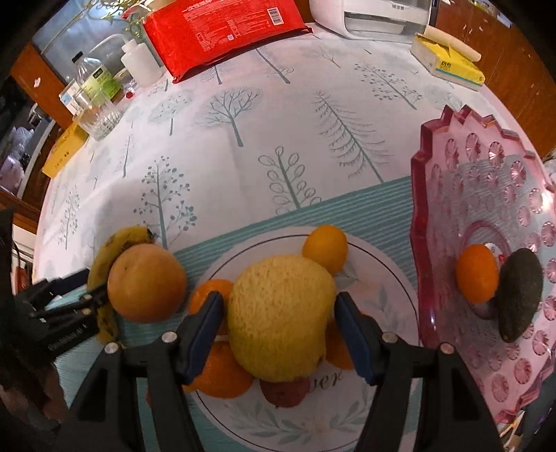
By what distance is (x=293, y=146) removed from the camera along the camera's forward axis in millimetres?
191

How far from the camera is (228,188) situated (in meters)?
0.187

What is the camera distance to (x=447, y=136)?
11.1 centimetres

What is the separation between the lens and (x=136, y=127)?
253 mm

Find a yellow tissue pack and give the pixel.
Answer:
[448, 62]

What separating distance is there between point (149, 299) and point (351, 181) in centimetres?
18.3

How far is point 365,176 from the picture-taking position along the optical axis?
173 millimetres

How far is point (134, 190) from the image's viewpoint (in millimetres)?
209

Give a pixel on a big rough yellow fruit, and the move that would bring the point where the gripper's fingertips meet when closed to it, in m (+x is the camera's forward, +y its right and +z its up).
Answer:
(278, 313), offset (-0.037, -0.001, 0.003)

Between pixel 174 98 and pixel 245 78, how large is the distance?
12.1 centimetres

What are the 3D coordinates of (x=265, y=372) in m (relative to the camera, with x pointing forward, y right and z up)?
(0.092, -0.007, -0.067)

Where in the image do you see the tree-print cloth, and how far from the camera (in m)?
(243, 138), 0.203 m

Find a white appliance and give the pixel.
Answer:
(375, 13)

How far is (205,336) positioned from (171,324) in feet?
0.343

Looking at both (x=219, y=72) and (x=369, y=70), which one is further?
(x=219, y=72)

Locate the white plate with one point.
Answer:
[382,288]

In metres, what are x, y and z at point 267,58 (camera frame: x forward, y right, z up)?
(0.258, -0.018, 0.301)

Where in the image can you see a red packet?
(222, 31)

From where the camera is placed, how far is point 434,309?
7.4 centimetres

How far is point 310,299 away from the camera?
97 millimetres

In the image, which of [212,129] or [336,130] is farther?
[212,129]

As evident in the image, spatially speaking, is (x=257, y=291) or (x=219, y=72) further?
(x=219, y=72)

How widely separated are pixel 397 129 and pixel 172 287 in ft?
0.855
